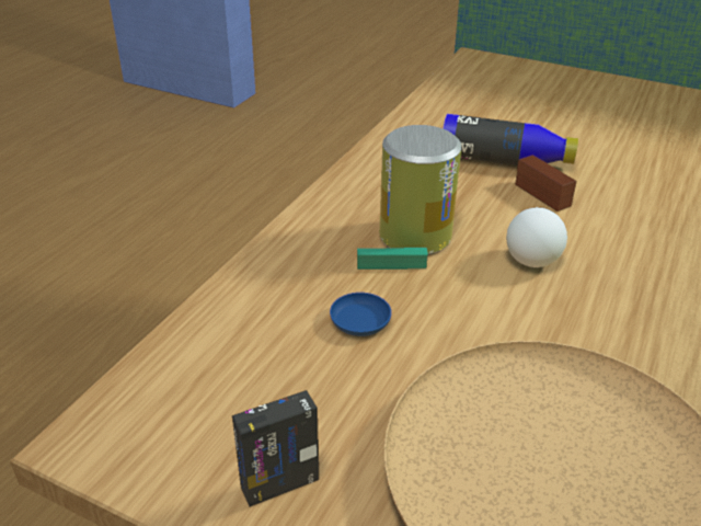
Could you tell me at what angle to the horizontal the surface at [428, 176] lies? approx. 90 degrees
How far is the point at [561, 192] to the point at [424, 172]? approx. 8 inches
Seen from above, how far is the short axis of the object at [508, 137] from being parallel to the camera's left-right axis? approx. 75 degrees
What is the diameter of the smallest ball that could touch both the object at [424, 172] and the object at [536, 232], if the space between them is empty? approx. 2 inches
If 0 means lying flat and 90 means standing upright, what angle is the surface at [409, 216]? approx. 90 degrees
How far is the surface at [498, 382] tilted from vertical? approx. 77 degrees
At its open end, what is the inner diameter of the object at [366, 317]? approx. 2 inches
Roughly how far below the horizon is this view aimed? approx. 36 degrees
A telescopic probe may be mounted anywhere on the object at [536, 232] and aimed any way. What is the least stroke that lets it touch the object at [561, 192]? approx. 3 inches
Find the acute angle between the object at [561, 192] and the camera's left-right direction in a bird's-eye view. approx. 58 degrees
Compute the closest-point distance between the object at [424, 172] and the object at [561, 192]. approx. 5 inches
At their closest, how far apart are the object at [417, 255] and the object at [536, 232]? approx. 3 inches
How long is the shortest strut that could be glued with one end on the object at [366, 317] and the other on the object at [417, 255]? approx. 2 inches
